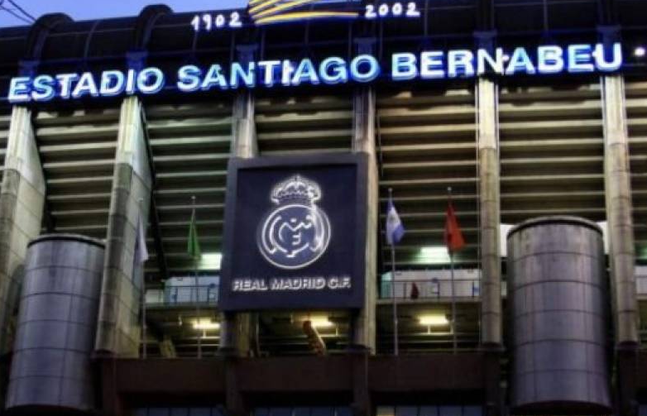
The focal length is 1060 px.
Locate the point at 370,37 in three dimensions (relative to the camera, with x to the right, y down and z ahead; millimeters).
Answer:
(2528, -9215, 57475)

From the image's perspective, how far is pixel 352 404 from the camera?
51.7 meters

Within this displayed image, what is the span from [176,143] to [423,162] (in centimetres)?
1389

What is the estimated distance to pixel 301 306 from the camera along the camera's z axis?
53.0m

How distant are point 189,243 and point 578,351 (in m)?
20.7

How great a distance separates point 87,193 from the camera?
6208 cm

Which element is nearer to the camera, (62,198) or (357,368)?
(357,368)

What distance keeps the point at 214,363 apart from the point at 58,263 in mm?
9965

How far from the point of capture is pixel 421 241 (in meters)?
60.7

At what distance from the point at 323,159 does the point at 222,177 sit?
7261 mm

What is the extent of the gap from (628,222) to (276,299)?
59.0 feet

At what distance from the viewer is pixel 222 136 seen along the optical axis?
59.5 metres

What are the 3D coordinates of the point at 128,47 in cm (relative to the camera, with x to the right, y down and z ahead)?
(-1109, -914, 6060)

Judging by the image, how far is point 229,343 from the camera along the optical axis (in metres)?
53.1

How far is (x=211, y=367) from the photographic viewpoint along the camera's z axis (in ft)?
177

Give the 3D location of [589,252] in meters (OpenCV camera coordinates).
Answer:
(13.08, 2.20, 52.08)

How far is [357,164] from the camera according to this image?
5514 cm

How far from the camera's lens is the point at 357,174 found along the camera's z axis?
5507 cm

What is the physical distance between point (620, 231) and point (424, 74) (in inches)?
509
